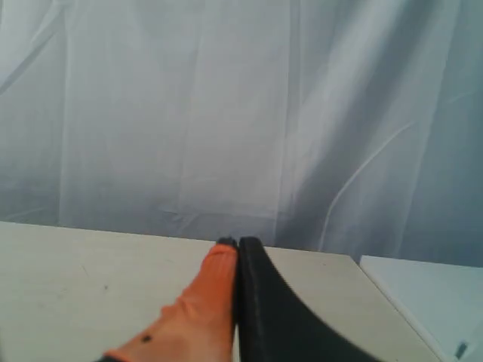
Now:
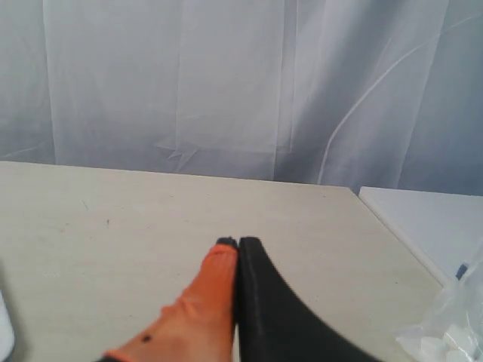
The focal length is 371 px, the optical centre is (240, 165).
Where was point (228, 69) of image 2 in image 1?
[231, 138]
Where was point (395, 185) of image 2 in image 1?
[396, 255]
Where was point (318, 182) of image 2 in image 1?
[319, 250]
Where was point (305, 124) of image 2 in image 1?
[305, 191]
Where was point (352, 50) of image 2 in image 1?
[348, 123]
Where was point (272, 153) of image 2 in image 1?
[273, 219]
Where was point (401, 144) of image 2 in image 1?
[401, 213]
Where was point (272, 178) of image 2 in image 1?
[273, 244]
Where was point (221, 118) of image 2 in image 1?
[223, 184]
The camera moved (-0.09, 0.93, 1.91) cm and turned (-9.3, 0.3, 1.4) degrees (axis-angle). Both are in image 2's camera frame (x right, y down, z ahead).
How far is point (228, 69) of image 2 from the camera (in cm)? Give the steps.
Same point in image 1: (231, 138)
Lens distortion: small
Without the rotation = (231, 138) rotated by (9.3, -0.3, -1.4) degrees = (227, 76)
Disparity in y = 76 - 69 = 7 px, too small to triangulate
Depth: about 74.5 cm
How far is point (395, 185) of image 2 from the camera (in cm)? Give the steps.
Same point in image 1: (396, 255)
Lens distortion: small
Without the rotation = (396, 255) rotated by (9.3, -0.3, -1.4) degrees = (391, 189)
Disparity in x = 391 - 395 = -4 px, too small to triangulate
Depth: about 90.6 cm
